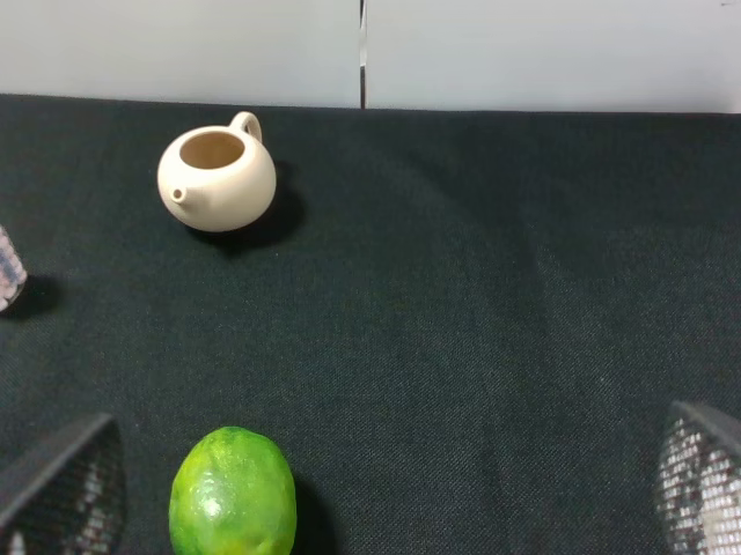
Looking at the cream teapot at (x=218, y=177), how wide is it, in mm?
Maybe 86 mm.
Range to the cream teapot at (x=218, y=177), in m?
Around 0.503 m.
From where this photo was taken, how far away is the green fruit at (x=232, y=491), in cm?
Maybe 33.8 cm.
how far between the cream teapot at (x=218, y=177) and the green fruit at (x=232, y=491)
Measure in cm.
roughly 24.4 cm
